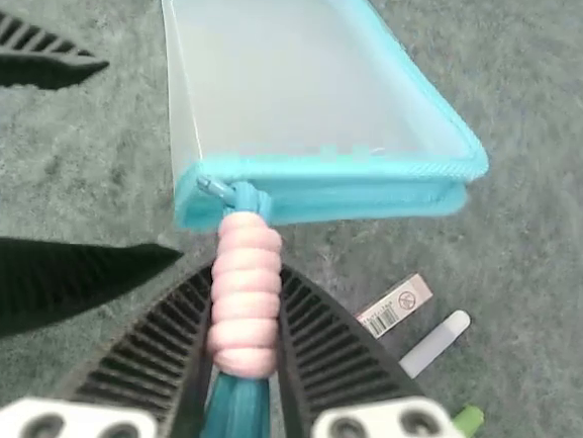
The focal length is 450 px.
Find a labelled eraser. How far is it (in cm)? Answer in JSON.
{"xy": [393, 307], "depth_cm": 26.7}
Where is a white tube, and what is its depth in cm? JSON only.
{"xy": [435, 342], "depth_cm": 27.4}
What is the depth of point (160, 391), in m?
0.085
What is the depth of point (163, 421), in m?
0.079
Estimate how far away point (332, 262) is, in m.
0.282
